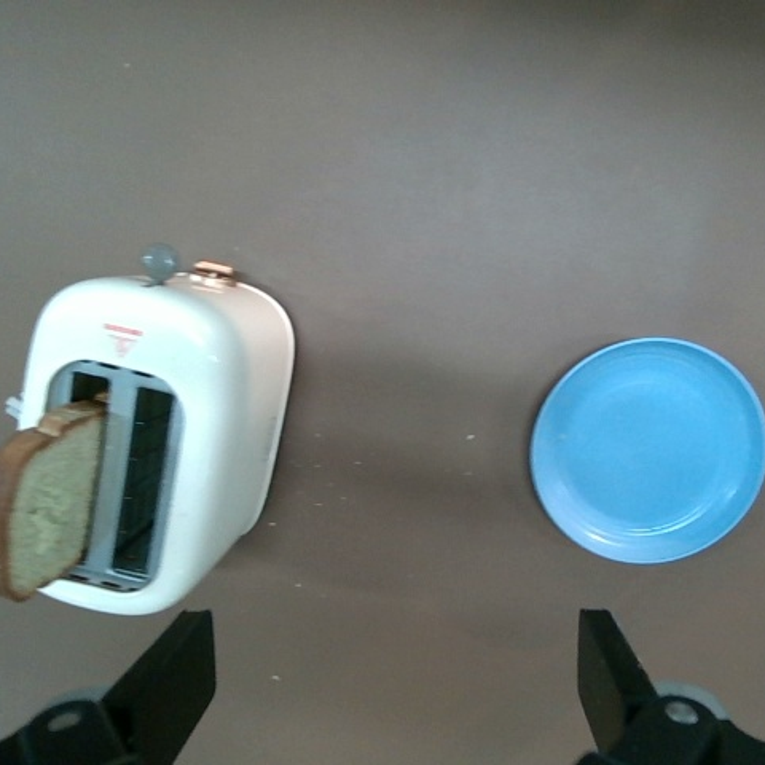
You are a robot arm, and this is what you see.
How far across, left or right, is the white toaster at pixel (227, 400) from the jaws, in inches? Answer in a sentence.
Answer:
Measured left/right from the fingertips, the white toaster at pixel (227, 400) sits 4.9 in left.
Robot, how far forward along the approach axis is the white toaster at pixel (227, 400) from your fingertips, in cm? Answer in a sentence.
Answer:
Projected onto the approach axis, the distance from the fingertips to the white toaster at pixel (227, 400) comes to 23.4 cm.
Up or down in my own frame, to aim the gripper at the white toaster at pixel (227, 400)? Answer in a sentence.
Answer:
In the end effector's frame, pointing straight at the white toaster at pixel (227, 400) requires the gripper to move up.
